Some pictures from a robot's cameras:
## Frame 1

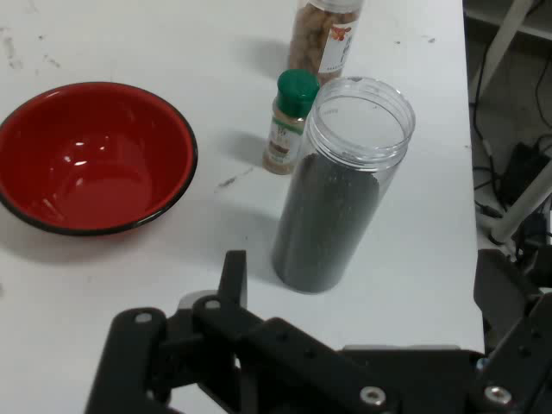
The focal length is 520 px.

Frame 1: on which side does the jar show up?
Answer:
Right.
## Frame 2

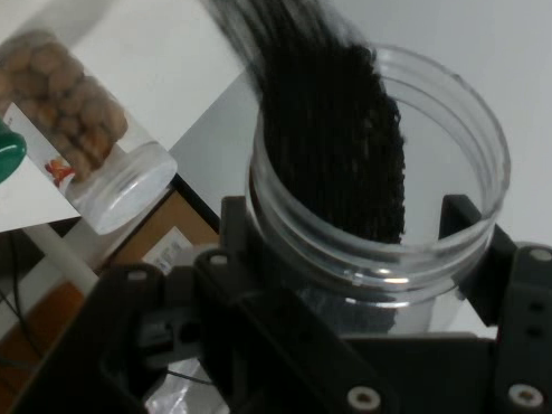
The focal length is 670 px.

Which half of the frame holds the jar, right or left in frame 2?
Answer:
Left.
